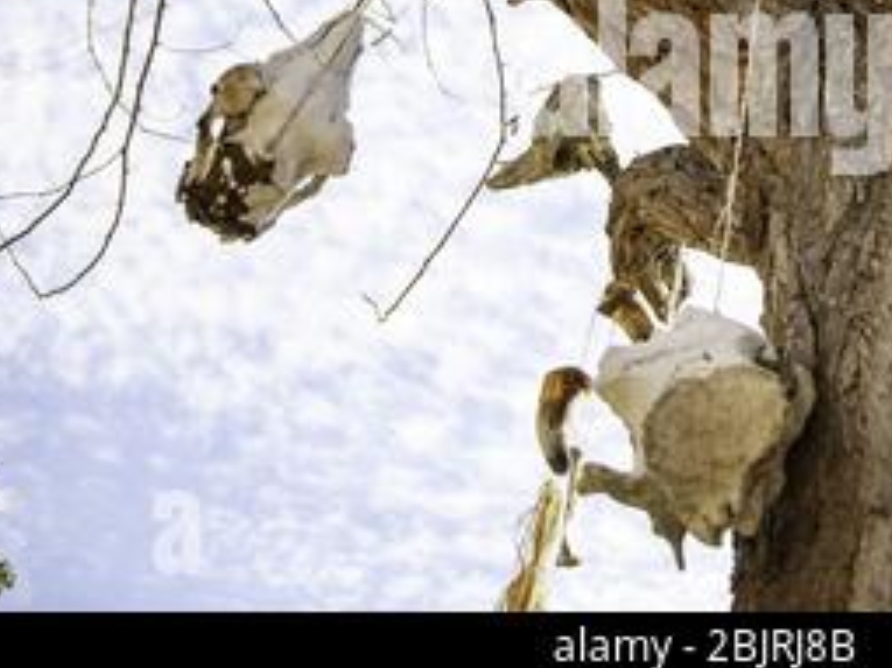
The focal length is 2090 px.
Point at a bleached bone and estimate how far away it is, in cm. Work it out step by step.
Pixel: (701, 428)
Endpoints: (680, 561), (718, 316)
Size in the image = sqrt((718 - 680)**2 + (561 - 316)**2) = 248 px
Physical size ~ 24.0 cm
Depth = focal length * physical size / size in the image = 2090 * 24.0 / 248 = 202.3 cm
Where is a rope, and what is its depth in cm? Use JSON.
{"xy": [739, 134], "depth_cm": 236.4}
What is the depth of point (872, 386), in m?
2.144
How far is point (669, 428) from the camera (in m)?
2.008
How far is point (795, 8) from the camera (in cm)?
265.6
